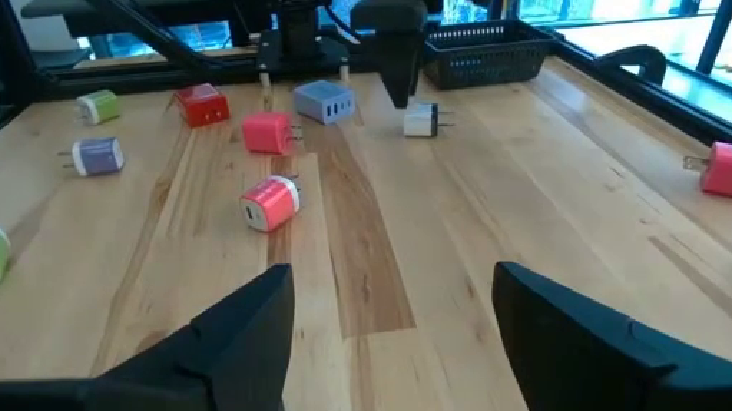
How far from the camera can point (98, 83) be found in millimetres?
598

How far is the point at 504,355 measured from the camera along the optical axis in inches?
10.00

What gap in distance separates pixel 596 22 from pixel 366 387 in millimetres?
3910

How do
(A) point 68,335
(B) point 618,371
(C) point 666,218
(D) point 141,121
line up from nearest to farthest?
(B) point 618,371
(A) point 68,335
(C) point 666,218
(D) point 141,121

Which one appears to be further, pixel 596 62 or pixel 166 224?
pixel 596 62

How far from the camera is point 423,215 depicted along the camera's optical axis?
1.195ft

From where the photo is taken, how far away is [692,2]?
3392 mm

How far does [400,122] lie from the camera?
19.90 inches

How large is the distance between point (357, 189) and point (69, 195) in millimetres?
255

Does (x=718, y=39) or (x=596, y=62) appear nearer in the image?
(x=596, y=62)

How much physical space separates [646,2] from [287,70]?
3.74m

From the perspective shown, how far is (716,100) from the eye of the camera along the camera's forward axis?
2478 millimetres

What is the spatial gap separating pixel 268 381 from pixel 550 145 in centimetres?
42.4

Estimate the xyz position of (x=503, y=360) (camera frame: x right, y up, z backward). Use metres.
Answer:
(0.074, -0.083, -0.252)

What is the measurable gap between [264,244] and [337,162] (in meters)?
0.13

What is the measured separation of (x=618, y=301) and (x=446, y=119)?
279mm

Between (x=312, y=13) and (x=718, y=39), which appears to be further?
(x=718, y=39)

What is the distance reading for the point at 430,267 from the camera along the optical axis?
1.034 feet

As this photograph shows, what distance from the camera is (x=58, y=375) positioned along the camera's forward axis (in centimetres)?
25.2

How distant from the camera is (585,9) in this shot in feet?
11.13

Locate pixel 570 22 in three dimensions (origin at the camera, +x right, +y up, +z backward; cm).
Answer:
(151.4, 135.8, -343.3)

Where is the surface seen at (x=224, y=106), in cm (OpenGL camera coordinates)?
(-16.0, 11.2, -52.1)

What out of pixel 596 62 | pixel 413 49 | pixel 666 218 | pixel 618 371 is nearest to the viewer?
pixel 618 371
